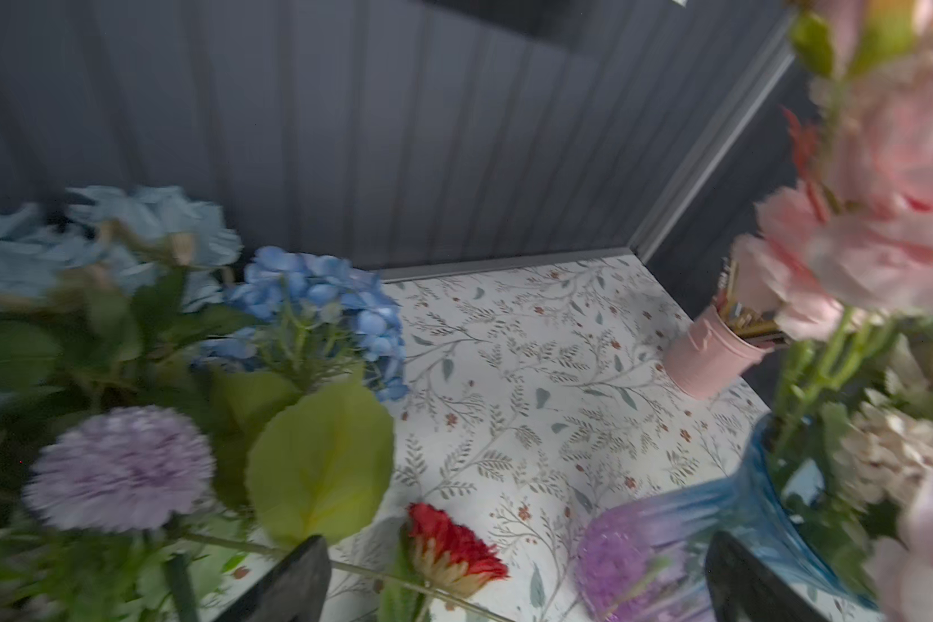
- Would turning the camera to the left make the blue hydrangea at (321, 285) drift toward the edge of the frame?
- No
- If the photo were mistakenly rotated 180 degrees and then flipped top-to-bottom, which side of centre would the blue hydrangea be on, left or right?
- Right
